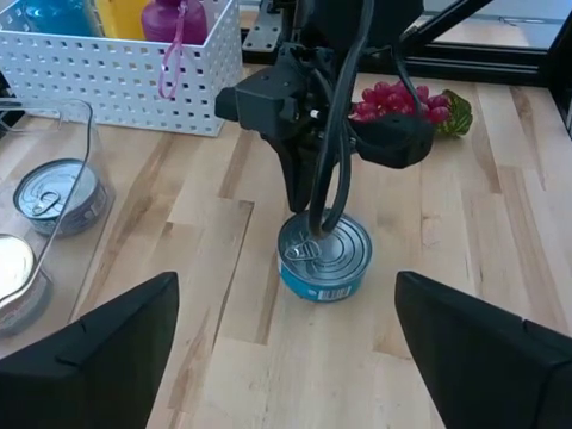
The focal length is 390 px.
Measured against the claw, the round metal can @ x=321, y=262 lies right.
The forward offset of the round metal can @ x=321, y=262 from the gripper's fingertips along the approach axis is 0.206 m.
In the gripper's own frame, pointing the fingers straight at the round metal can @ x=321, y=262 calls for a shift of 0.047 m to the right and 0.096 m down.
